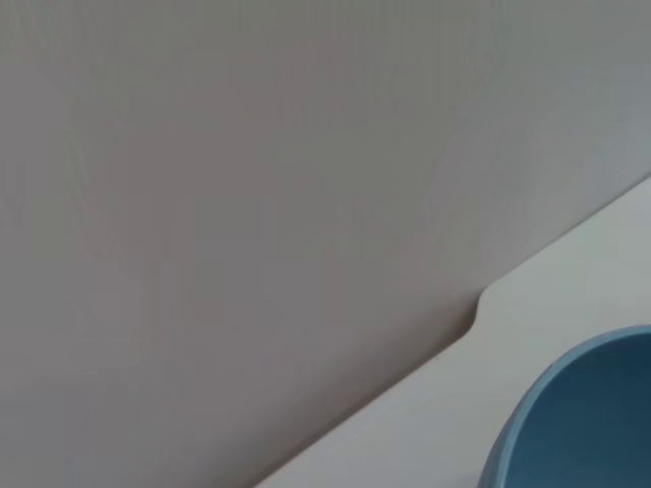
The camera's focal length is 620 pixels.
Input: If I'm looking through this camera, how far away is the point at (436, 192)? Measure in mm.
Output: 382 millimetres.
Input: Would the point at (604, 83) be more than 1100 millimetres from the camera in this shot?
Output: Nope.
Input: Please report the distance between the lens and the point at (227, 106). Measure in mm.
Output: 267 millimetres.
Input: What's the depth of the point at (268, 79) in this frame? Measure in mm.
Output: 275 millimetres.
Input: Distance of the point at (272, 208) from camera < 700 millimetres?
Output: Yep.
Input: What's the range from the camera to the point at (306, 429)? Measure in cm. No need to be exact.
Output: 39 centimetres.
